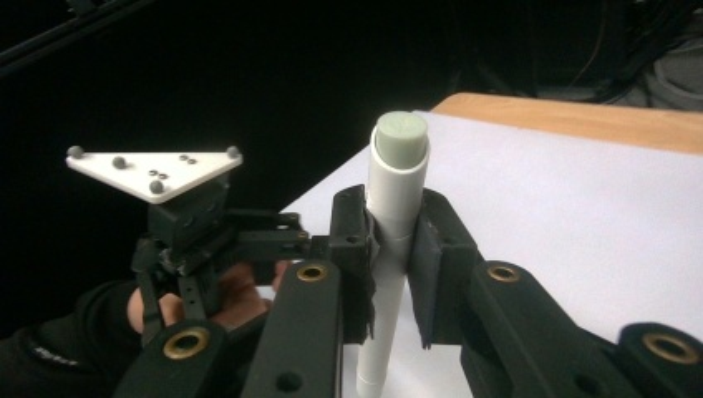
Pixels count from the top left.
Is it the case that the spot at column 521, row 135 is closer to the camera than the spot at column 261, row 103?
Yes
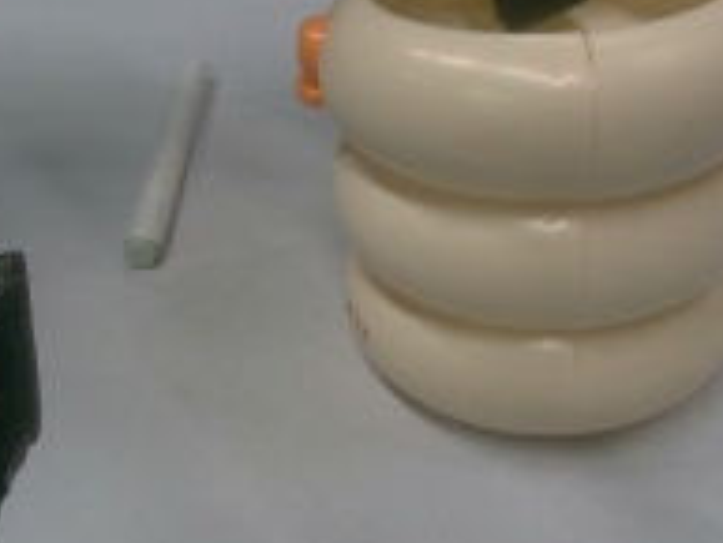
Is it the case that the spot at column 88, row 357 is closer to the camera than the spot at column 518, row 503?
No
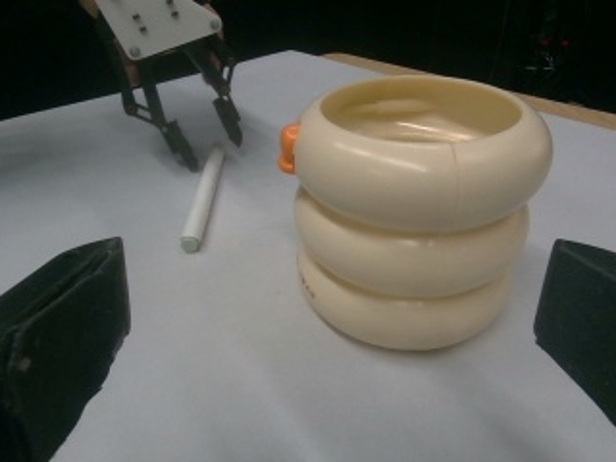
Is it the case that the spot at column 538, row 31 is closer to the camera than the spot at column 360, row 291?
No
